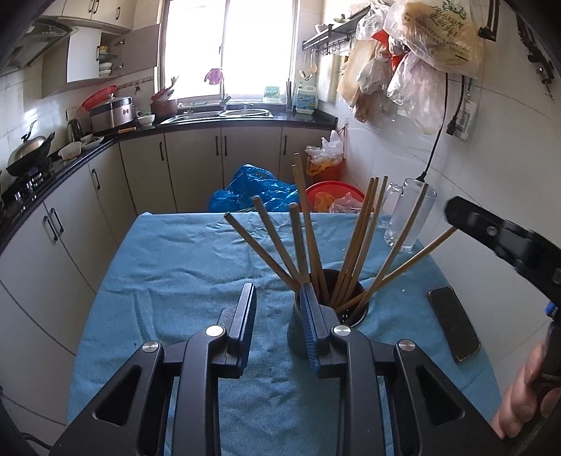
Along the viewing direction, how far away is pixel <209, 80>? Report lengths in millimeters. 1191 mm.
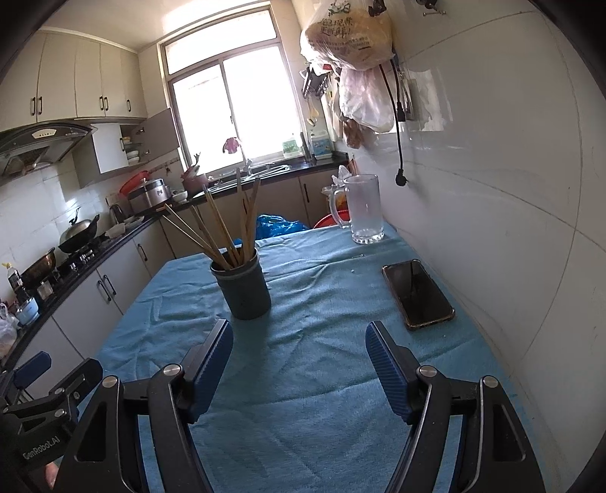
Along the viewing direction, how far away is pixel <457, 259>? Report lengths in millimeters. 473 mm.
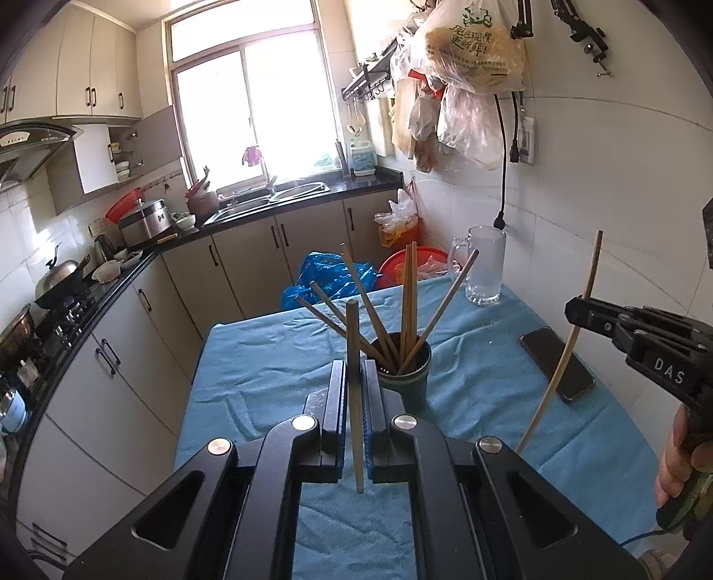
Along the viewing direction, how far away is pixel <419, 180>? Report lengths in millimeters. 1178 mm.
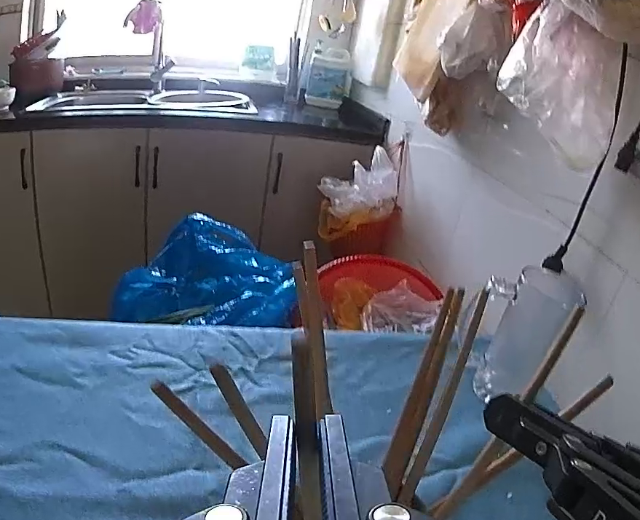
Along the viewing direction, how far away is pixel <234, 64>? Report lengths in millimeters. 1727 mm.
